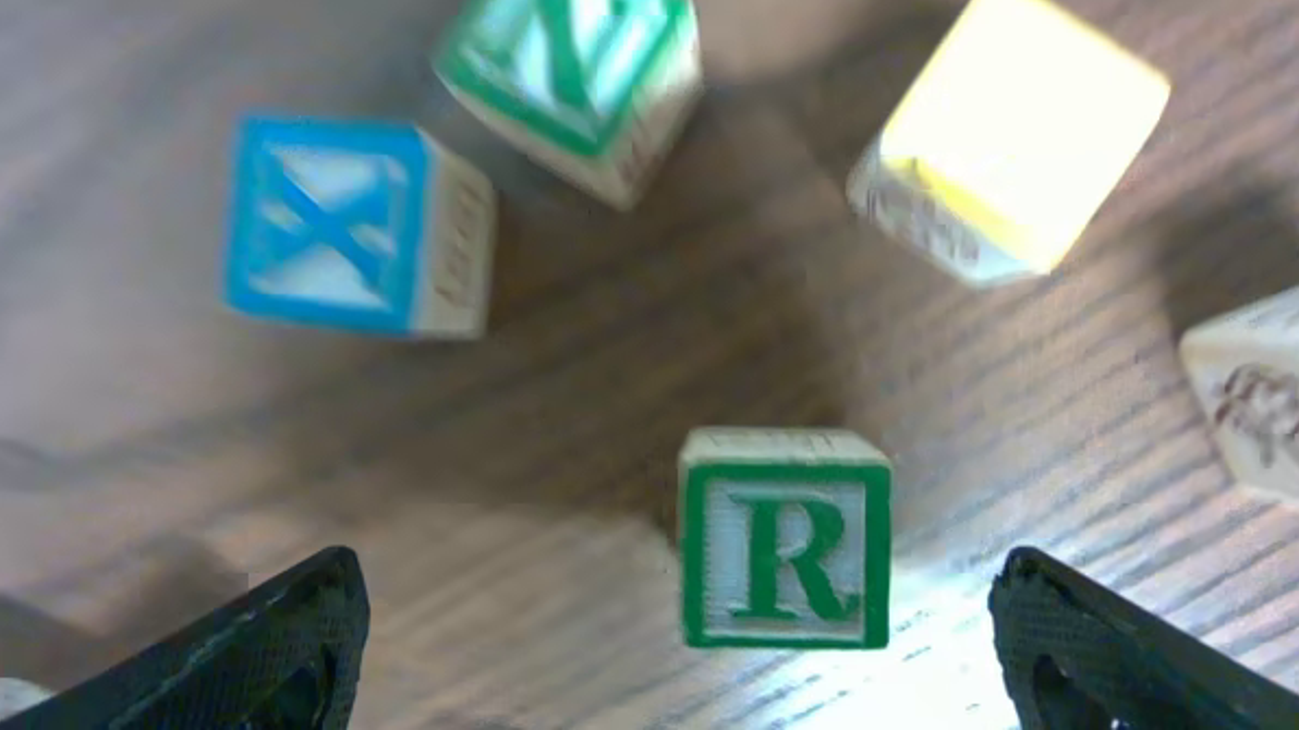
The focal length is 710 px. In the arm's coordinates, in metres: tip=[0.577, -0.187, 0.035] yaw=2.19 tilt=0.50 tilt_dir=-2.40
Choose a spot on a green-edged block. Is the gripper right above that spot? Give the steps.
Green-edged block: pixel (785, 489)
Going straight down, the gripper lands at: (668, 576)
Error right in the image ≈ 0.016 m
Error up in the image ≈ 0.013 m
Image right, in the arm's axes = (cos(yaw), sin(yaw)) = (cos(2.19), sin(2.19)) = (-0.580, 0.814)
Image up, in the arm's axes = (-sin(yaw), cos(yaw)) = (-0.814, -0.580)
Move = error right · image right + error up · image up = 0.016 · (-0.580, 0.814) + 0.013 · (-0.814, -0.580) = (-0.020, 0.005) m
New position = tip + move = (0.577, -0.187) + (-0.020, 0.005) = (0.557, -0.182) m
Distance to move = √((-0.020)² + 0.005²) = 0.021 m
Lined up (within 0.02 m)? 0.021 ≥ 0.02, so no
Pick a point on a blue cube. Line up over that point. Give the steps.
Blue cube: pixel (365, 221)
Going straight down, the gripper lands at: (668, 576)
Error right in the image ≈ -0.046 m
Error up in the image ≈ 0.051 m
Image right, in the arm's axes = (cos(yaw), sin(yaw)) = (cos(2.19), sin(2.19)) = (-0.580, 0.814)
Image up, in the arm's axes = (-sin(yaw), cos(yaw)) = (-0.814, -0.580)
Move = error right · image right + error up · image up = -0.046 · (-0.580, 0.814) + 0.051 · (-0.814, -0.580) = (-0.015, -0.067) m
New position = tip + move = (0.577, -0.187) + (-0.015, -0.067) = (0.562, -0.254) m
Distance to move = √((-0.015)² + (-0.067)²) = 0.069 m
Lined up to begin with (within 0.02 m)? 0.069 ≥ 0.02, so no
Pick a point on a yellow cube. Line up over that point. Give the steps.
Yellow cube: pixel (1023, 120)
Going straight down, the gripper lands at: (668, 576)
Error right in the image ≈ 0.049 m
Error up in the image ≈ 0.065 m
Image right, in the arm's axes = (cos(yaw), sin(yaw)) = (cos(2.19), sin(2.19)) = (-0.580, 0.814)
Image up, in the arm's axes = (-sin(yaw), cos(yaw)) = (-0.814, -0.580)
Move = error right · image right + error up · image up = 0.049 · (-0.580, 0.814) + 0.065 · (-0.814, -0.580) = (-0.081, 0.002) m
New position = tip + move = (0.577, -0.187) + (-0.081, 0.002) = (0.496, -0.185) m
Distance to move = √((-0.081)² + 0.002²) = 0.081 m
Lined up to begin with (within 0.02 m)? 0.081 ≥ 0.02, so no
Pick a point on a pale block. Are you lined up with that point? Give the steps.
Pale block: pixel (1273, 358)
Going straight down, the gripper lands at: (668, 576)
Error right in the image ≈ 0.088 m
Error up in the image ≈ 0.033 m
Image right, in the arm's axes = (cos(yaw), sin(yaw)) = (cos(2.19), sin(2.19)) = (-0.580, 0.814)
Image up, in the arm's axes = (-sin(yaw), cos(yaw)) = (-0.814, -0.580)
Move = error right · image right + error up · image up = 0.088 · (-0.580, 0.814) + 0.033 · (-0.814, -0.580) = (-0.078, 0.052) m
New position = tip + move = (0.577, -0.187) + (-0.078, 0.052) = (0.499, -0.135) m
Distance to move = √((-0.078)² + 0.052²) = 0.094 m
Lined up (within 0.02 m)? 0.094 ≥ 0.02, so no
